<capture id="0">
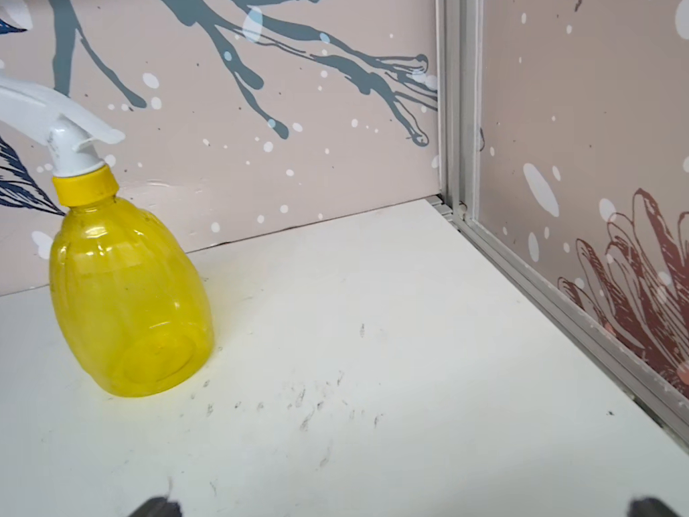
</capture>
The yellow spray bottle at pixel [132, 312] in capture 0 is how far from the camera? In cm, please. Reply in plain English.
The yellow spray bottle at pixel [132, 312] in capture 0 has a depth from the camera of 30.1 cm.
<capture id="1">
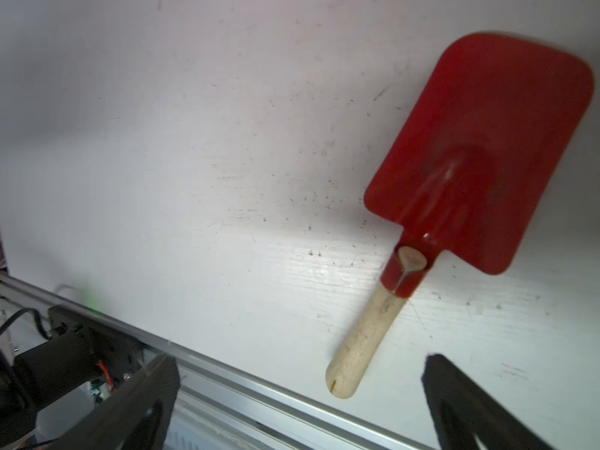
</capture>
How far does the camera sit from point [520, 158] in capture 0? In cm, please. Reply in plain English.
The z-distance from the camera to point [520, 158] in capture 0 is 45.8 cm.
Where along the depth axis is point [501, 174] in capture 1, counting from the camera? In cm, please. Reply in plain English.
Point [501, 174] in capture 1 has a depth from the camera of 10.7 cm.
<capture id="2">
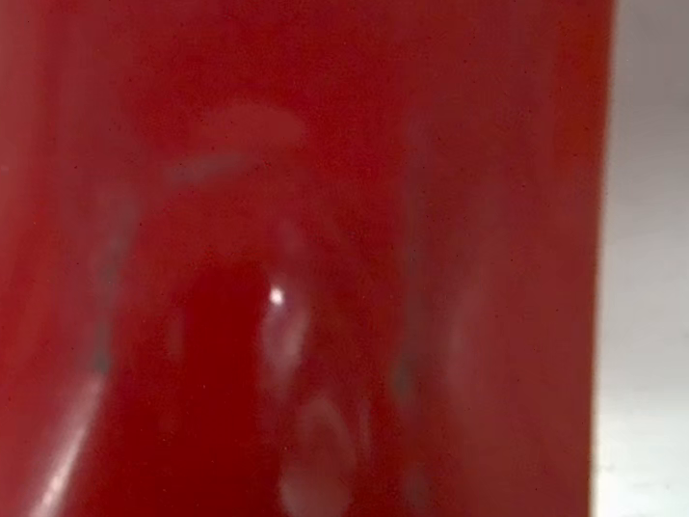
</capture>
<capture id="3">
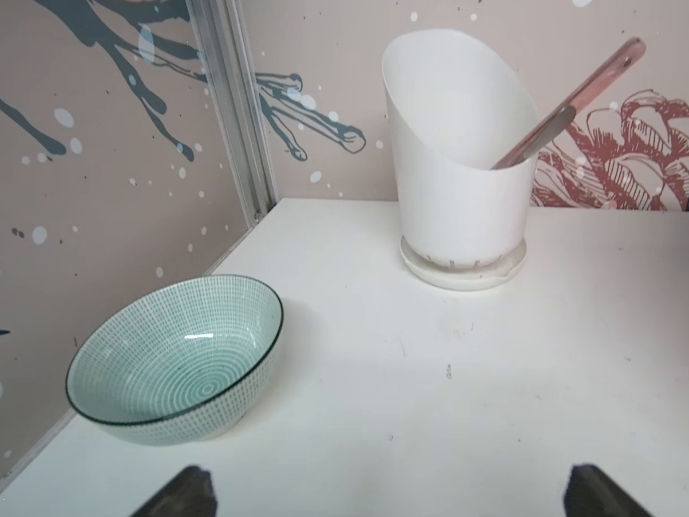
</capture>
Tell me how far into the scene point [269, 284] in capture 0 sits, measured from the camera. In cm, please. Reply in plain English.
From where the picture was taken, point [269, 284] in capture 0 is about 43.1 cm away.
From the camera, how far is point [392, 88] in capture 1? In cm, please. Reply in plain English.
Point [392, 88] in capture 1 lies at roughly 13.7 cm from the camera.
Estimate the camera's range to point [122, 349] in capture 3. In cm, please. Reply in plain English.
The distance between the lens and point [122, 349] in capture 3 is 25.3 cm.
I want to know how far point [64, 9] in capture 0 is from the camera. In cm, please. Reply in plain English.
The distance between the lens and point [64, 9] in capture 0 is 45.1 cm.
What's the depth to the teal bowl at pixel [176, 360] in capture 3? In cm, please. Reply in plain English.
The teal bowl at pixel [176, 360] in capture 3 appears at a camera distance of 27.2 cm.
